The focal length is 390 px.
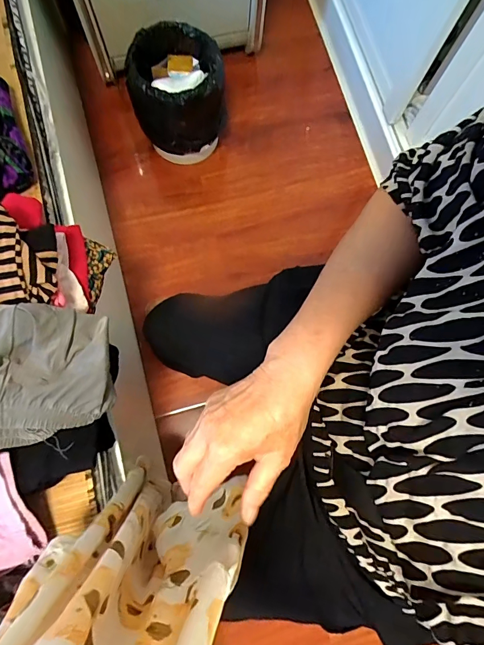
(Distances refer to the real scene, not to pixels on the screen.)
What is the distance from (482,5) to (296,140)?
1.666 feet

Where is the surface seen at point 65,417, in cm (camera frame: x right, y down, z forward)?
(-21.3, 11.5, 47.6)

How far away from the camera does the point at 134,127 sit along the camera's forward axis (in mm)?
1253

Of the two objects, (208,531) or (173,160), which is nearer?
(208,531)

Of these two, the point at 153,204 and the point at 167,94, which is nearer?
the point at 167,94

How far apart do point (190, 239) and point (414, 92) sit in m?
0.70

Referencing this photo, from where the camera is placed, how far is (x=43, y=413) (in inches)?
18.33

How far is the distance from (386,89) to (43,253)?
102.9cm

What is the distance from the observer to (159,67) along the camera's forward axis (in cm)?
97.4

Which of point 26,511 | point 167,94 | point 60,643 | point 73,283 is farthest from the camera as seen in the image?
point 167,94

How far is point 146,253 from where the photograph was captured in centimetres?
103.2

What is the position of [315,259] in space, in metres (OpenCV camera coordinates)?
(0.209, -0.180, 1.115)

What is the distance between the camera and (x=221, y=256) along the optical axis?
1.09m

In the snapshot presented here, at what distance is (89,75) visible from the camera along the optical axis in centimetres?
124.3

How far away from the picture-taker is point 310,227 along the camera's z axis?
1117 millimetres

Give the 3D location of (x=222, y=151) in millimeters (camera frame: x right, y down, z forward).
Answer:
(-55, -492, 1131)

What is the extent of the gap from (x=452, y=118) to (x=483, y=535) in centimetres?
106.7

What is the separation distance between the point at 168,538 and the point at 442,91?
3.433ft

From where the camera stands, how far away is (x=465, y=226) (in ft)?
0.76

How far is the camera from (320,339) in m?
0.32

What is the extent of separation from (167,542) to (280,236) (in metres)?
0.85

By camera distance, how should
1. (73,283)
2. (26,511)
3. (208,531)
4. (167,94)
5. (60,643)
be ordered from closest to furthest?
(60,643), (208,531), (26,511), (73,283), (167,94)

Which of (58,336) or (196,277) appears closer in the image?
(58,336)
